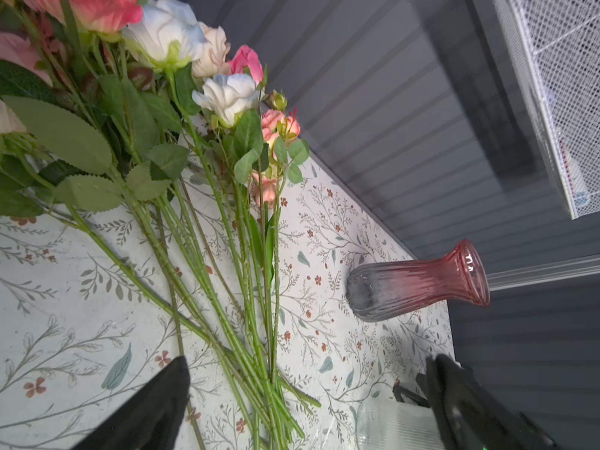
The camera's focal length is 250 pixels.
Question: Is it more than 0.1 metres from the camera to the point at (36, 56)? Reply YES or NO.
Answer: YES

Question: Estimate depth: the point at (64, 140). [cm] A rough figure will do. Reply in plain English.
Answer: The camera sees the point at (64, 140) at a depth of 21 centimetres.

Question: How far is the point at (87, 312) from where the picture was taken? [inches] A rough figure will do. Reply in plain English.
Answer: The camera sees the point at (87, 312) at a depth of 9 inches.

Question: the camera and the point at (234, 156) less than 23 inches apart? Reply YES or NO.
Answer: YES

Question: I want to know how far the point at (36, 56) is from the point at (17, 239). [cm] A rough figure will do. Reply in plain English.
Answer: From the point at (36, 56) to the point at (17, 239) it is 14 centimetres.

